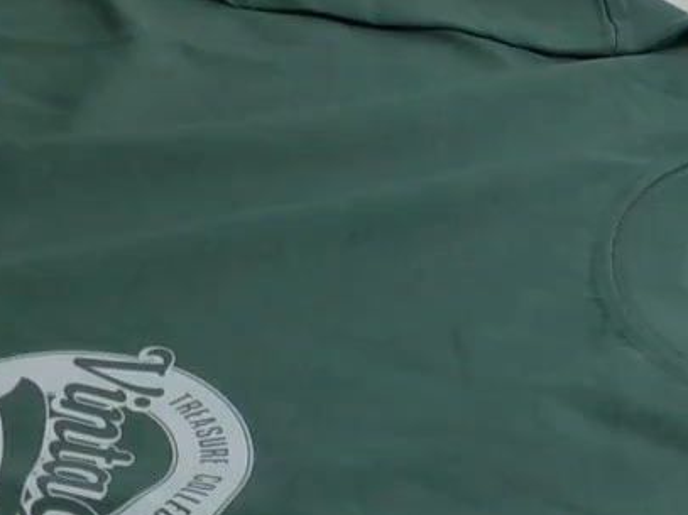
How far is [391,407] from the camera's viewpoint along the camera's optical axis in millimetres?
369

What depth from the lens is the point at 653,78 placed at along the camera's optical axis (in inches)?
19.86

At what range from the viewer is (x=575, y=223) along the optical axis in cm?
43.4

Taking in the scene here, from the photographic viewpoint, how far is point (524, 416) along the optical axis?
366 mm

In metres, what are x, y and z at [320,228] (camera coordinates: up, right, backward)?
(0.008, -0.006, -0.434)

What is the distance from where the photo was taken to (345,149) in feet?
1.528

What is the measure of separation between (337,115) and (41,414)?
6.00 inches

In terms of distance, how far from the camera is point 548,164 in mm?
460

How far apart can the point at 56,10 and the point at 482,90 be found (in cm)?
13.8

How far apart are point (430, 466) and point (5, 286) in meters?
0.122

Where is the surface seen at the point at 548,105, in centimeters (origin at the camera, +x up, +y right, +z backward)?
(4.9, 6.5, -48.9)

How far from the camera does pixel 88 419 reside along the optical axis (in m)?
0.364

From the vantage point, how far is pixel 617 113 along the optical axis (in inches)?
19.09

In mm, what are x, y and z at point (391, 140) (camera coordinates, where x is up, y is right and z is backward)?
(35, 14, -471)

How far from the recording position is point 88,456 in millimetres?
353

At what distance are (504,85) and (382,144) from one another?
0.054 metres

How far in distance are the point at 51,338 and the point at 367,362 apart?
7.6 centimetres
